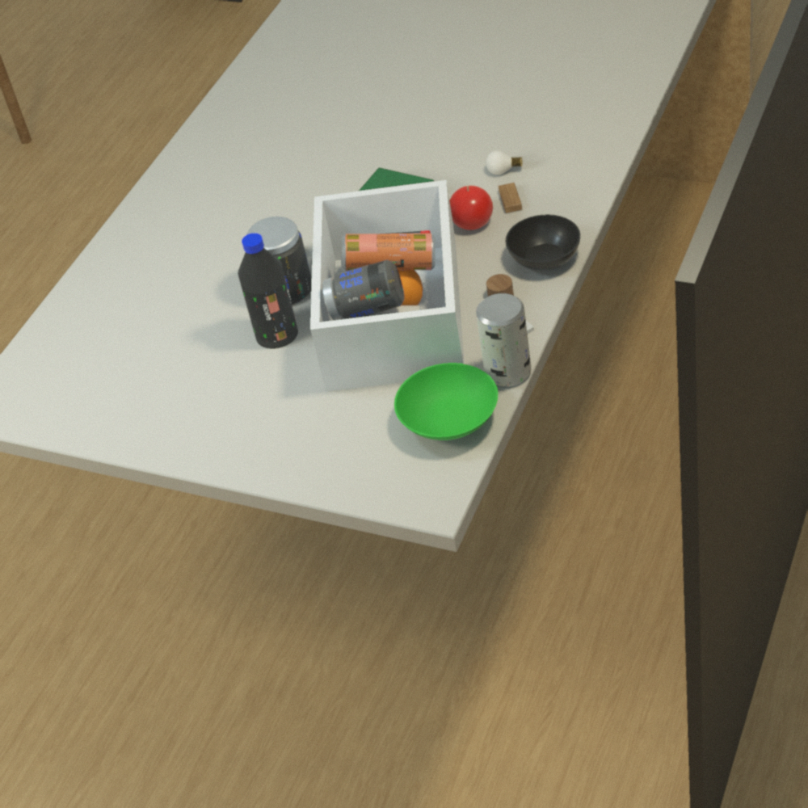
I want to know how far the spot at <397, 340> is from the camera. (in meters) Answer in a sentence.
The camera is 2.21 m from the spot at <397, 340>.
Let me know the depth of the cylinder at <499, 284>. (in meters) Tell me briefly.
Maybe 2.34 m.
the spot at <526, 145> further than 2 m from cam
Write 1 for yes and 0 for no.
1
